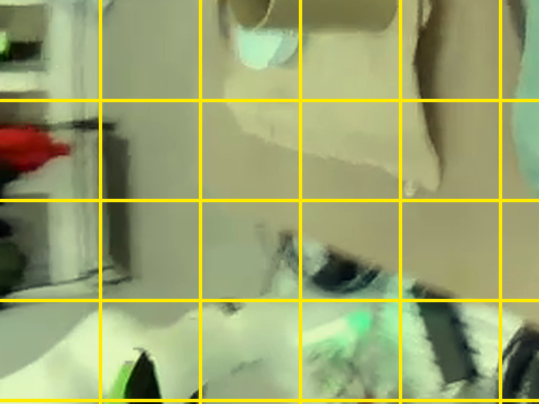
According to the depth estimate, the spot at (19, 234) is 13 ft from the camera.
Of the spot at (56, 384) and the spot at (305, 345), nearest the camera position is the spot at (56, 384).
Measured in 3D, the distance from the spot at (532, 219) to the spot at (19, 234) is 13 ft.
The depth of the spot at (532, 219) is 2 ft.
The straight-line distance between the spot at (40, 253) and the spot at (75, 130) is 3 ft.
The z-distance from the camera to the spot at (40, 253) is 14 ft.
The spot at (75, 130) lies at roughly 14 ft from the camera.
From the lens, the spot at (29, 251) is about 14 ft away.
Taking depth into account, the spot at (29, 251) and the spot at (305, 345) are 12 ft apart.
